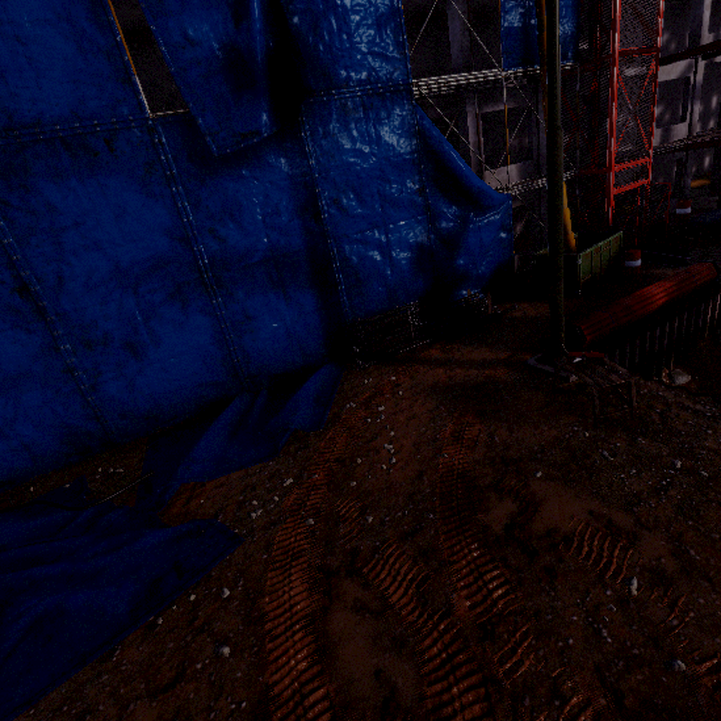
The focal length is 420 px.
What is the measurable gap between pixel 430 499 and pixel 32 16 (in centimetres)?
1319

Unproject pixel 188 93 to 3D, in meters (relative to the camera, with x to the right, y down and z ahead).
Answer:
(-4.26, -6.61, 10.66)

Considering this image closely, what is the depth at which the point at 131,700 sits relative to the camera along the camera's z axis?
5696 mm

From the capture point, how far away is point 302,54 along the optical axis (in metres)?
12.0

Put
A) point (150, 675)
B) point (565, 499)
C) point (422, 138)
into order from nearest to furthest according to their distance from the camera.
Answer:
point (150, 675)
point (565, 499)
point (422, 138)

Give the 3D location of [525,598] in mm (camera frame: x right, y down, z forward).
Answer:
(2319, 3327, 5766)

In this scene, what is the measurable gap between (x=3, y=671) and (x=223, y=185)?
1119 centimetres

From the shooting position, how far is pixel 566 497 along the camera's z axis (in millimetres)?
7240

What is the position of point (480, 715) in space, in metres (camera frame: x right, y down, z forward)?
(1.37, 4.05, 4.69)

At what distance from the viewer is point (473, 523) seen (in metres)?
7.13

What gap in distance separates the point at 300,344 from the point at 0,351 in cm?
777

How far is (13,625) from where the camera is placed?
7.13 metres

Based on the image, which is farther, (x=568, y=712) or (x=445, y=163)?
(x=445, y=163)

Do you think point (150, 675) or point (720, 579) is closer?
point (720, 579)

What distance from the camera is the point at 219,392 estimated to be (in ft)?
44.0

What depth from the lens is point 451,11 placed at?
15.8 metres

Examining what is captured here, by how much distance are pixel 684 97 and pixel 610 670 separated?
29822 millimetres

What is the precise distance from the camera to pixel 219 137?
11.1 meters

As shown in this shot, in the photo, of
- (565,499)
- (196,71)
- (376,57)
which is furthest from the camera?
(376,57)

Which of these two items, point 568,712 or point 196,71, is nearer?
point 568,712

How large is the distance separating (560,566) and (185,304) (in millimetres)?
11130

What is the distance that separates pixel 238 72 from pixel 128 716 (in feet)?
43.6

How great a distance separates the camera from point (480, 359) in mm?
12792
